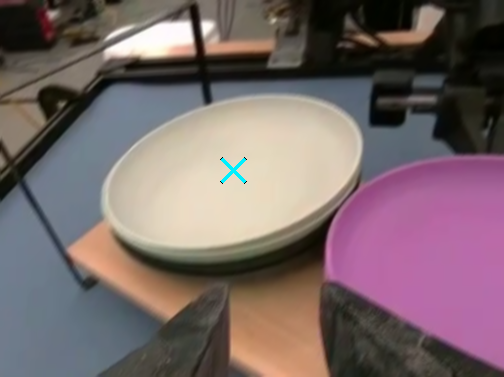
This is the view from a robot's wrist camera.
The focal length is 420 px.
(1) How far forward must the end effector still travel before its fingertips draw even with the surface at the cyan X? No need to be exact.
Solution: 263 mm
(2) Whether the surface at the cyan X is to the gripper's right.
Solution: no
